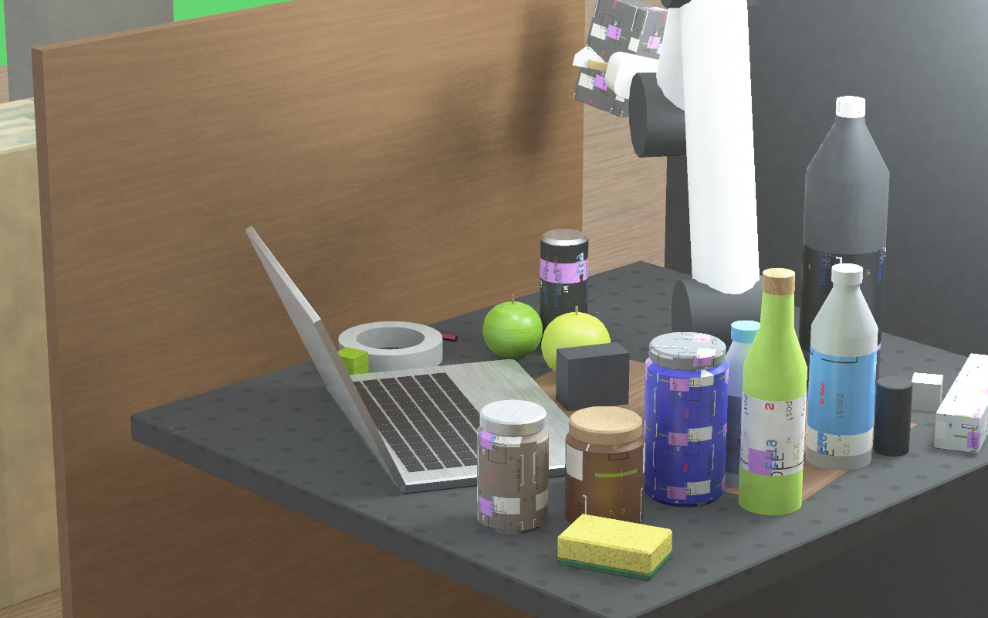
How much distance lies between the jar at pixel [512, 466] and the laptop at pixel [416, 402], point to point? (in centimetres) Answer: 34 cm
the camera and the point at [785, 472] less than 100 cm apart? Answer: Nope
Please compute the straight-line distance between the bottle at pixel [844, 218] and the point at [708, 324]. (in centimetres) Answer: 22 cm
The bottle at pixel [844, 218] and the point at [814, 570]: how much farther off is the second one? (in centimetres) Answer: 49 cm
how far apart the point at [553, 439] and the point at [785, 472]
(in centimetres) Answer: 27 cm
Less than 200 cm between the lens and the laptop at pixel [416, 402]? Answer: Nope
